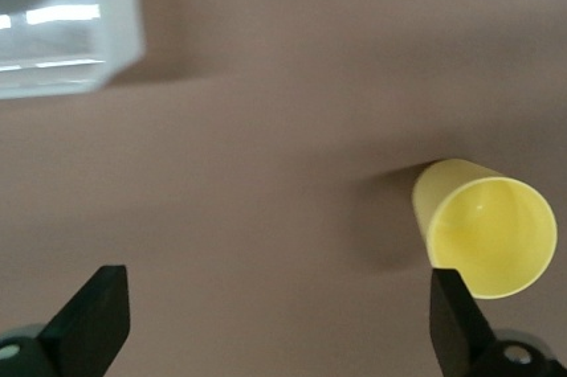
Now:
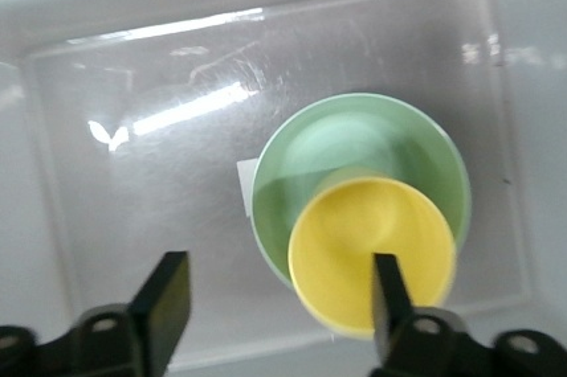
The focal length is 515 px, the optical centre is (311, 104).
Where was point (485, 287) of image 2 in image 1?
[85, 38]
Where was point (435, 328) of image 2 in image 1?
on the gripper
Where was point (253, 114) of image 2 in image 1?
out of view
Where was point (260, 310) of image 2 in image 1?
out of view
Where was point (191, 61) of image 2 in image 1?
out of view
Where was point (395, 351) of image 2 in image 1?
on the gripper
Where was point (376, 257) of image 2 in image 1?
on the gripper
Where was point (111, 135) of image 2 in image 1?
out of view
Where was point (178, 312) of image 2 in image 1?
on the gripper
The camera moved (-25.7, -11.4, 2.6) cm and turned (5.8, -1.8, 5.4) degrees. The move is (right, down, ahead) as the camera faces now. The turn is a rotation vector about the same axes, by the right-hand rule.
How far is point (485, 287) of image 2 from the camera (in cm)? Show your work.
Match in image 1: (85, 38)
Lens distortion: small
With the camera's turn undone = (85, 38) rotated by (-5.8, 1.8, -5.4) degrees = (103, 111)
Disparity in x = 103 - 485 = -382 px
Pixels from centre = 103 - 311 = -208 px
Depth = (focal length · move right - pixels from centre · move ahead) / disparity = (515 · (-25.7) - (-208) · 2.6) / (-382) = (-13235.5 - (-540.8)) / (-382) = -12694.7 / (-382) = 33.2 cm
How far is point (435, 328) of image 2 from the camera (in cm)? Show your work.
Match in image 1: it moves with the camera, so can't triangulate
Estimated depth ≈ 11.3 cm
